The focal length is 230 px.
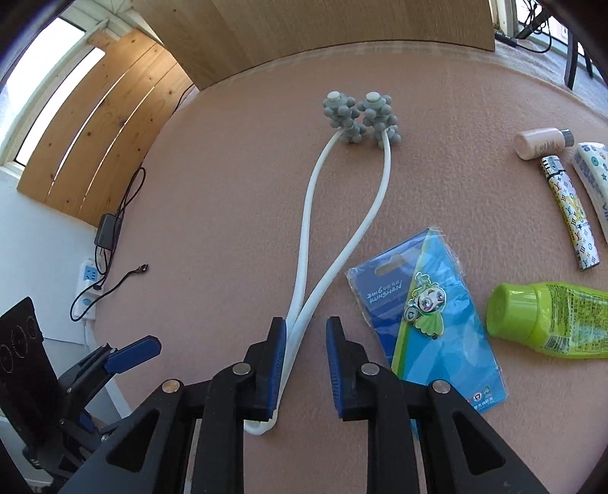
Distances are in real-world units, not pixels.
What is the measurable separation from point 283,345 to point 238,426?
0.048m

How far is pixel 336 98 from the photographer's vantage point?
122 mm

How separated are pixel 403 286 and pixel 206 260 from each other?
16.4 cm

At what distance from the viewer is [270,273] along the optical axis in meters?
0.164

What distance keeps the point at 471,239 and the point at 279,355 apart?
0.120 meters

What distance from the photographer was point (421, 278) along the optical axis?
113 millimetres

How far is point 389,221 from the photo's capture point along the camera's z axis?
0.446ft

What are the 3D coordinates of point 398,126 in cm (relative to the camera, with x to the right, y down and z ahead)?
(7.2, -10.7, 15.0)

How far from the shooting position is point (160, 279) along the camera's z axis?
0.749 feet

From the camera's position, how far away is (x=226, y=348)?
165mm

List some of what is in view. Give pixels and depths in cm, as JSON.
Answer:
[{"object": "white massager", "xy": [310, 212], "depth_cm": 16.1}, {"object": "pink table", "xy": [227, 189], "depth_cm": 21.2}]

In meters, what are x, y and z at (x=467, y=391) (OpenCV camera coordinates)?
(0.085, 0.067, 0.087)

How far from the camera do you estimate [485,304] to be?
99mm

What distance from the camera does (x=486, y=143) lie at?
0.115m

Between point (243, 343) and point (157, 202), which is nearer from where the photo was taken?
point (243, 343)

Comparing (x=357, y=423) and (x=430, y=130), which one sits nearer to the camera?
(x=357, y=423)

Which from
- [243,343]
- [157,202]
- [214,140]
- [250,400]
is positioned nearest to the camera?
[250,400]

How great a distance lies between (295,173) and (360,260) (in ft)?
0.300
